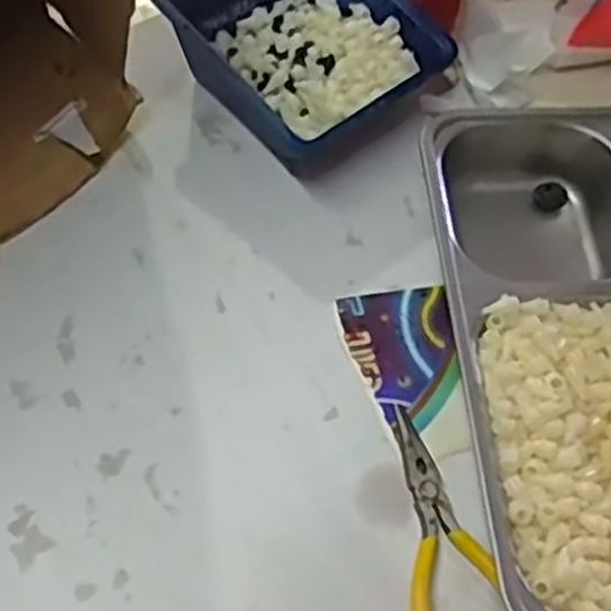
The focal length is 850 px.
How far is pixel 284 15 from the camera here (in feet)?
1.675

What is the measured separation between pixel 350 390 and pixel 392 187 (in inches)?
5.19

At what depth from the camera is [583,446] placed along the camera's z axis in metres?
0.376

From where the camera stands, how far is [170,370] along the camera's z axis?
42.4cm

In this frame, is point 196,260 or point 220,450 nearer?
point 220,450

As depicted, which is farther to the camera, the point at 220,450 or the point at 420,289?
the point at 420,289

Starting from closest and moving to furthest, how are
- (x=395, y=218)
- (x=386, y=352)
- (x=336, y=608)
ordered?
(x=336, y=608) → (x=386, y=352) → (x=395, y=218)

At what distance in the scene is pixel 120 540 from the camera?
0.381 meters

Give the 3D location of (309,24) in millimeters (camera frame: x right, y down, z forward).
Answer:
(2, -163, 498)

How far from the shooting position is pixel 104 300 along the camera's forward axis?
1.454ft

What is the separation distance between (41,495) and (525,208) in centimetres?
29.9

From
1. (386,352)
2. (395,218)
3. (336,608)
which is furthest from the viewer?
(395,218)

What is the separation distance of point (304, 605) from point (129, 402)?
130 millimetres

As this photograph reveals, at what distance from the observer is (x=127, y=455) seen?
40.1 centimetres

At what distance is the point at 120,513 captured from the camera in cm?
38.7

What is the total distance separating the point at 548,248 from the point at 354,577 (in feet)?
0.726

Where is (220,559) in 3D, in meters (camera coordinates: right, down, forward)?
(-0.039, 0.115, 0.379)

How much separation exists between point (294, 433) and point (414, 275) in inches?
4.26

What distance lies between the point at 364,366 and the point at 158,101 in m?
0.205

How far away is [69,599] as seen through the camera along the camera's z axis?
36.5cm

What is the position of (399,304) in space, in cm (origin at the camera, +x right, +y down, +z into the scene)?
(4.8, 0.0, 43.8)

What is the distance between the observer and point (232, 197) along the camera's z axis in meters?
0.467
